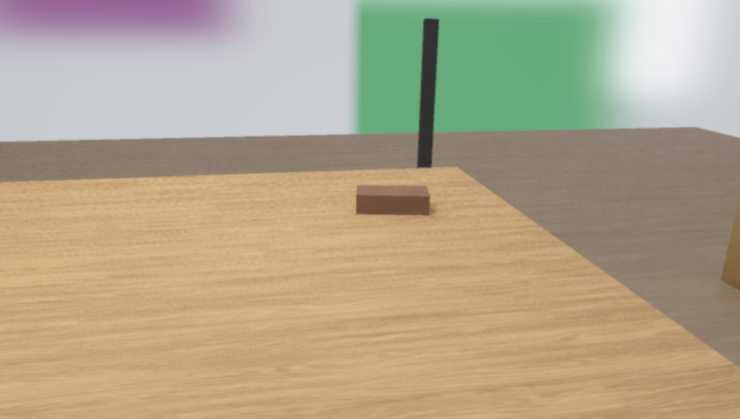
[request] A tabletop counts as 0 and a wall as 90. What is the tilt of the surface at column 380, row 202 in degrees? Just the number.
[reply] 90
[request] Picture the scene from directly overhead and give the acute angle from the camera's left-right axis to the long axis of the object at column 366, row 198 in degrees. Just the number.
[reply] 0
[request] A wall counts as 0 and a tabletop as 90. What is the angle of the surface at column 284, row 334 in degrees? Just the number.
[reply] 90
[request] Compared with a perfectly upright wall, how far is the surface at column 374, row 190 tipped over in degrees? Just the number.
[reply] 89
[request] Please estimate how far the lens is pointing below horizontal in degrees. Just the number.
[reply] 18
